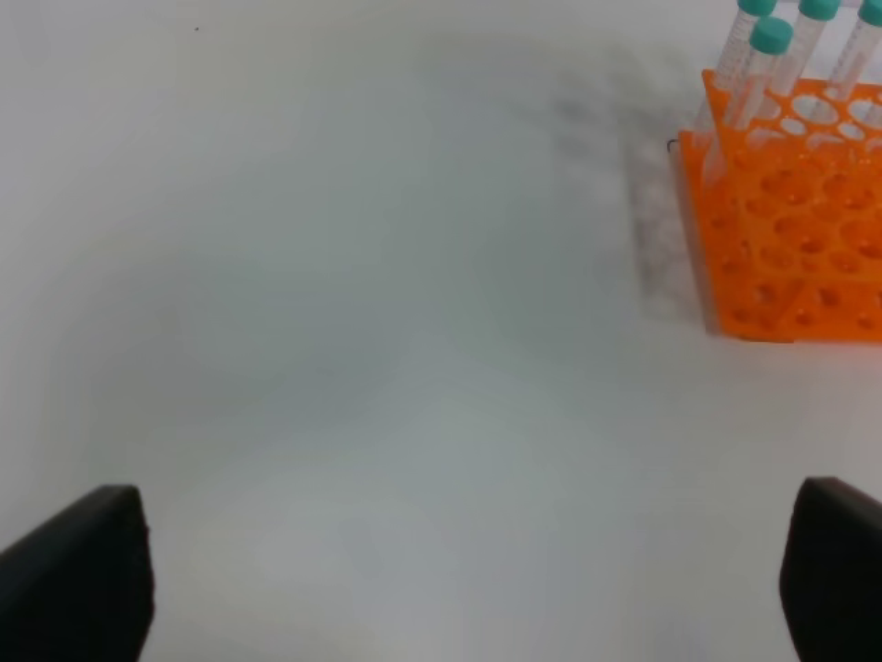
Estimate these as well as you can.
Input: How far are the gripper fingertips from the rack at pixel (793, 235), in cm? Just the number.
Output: 39.2
